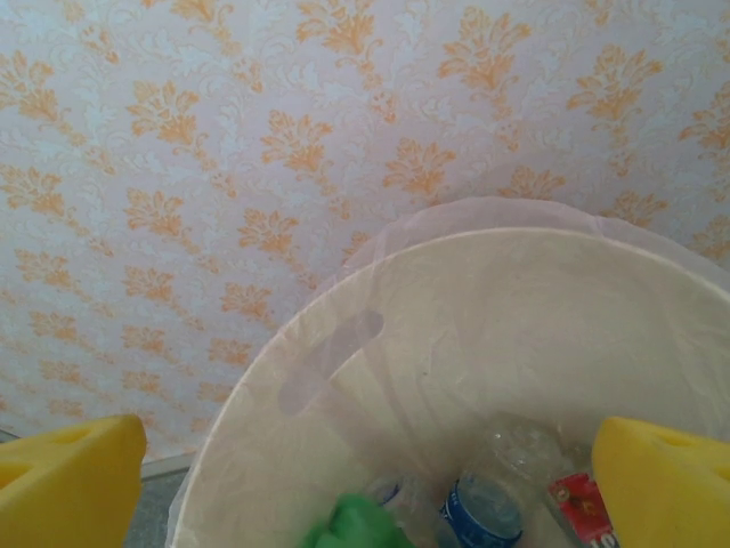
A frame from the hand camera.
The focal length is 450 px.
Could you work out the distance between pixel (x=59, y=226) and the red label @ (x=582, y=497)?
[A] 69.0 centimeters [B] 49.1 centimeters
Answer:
B
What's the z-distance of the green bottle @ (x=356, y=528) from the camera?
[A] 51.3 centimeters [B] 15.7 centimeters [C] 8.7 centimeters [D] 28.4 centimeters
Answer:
D
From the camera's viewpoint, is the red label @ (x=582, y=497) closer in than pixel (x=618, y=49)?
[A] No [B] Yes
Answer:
A
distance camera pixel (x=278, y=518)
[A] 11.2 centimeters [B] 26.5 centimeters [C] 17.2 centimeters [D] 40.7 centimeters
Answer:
B
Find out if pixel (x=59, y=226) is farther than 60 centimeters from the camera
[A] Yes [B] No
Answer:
B
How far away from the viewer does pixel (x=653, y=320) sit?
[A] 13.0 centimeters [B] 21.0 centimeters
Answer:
B
